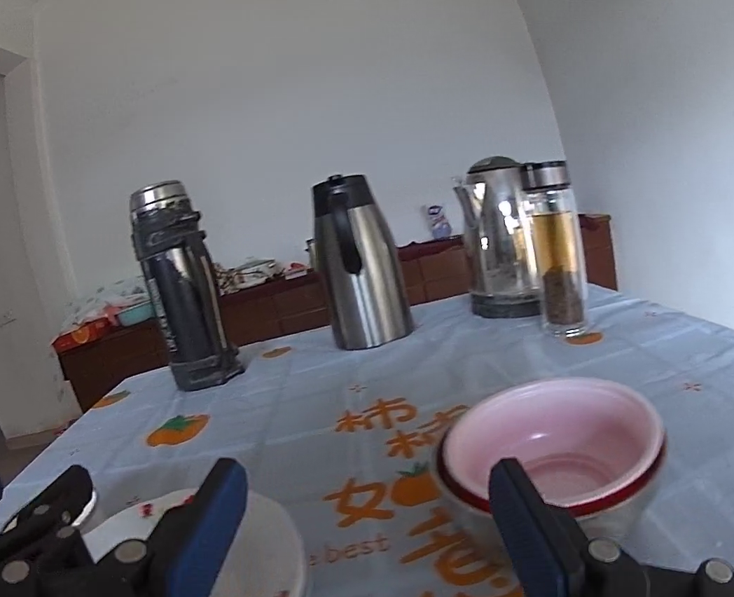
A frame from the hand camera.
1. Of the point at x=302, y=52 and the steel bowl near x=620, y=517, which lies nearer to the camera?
steel bowl near x=620, y=517
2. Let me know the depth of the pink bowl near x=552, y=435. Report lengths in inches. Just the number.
9.4
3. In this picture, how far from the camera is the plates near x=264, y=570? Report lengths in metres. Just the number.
0.183
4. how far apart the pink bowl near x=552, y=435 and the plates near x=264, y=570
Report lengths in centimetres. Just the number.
18.7
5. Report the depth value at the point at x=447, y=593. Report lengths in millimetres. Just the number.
179
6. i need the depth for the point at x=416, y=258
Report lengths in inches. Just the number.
91.2
